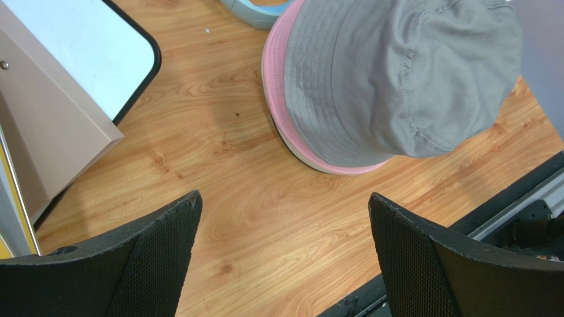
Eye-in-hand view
The distance from the fingertips to the grey hat at (397,72) is fourteen centimetres.
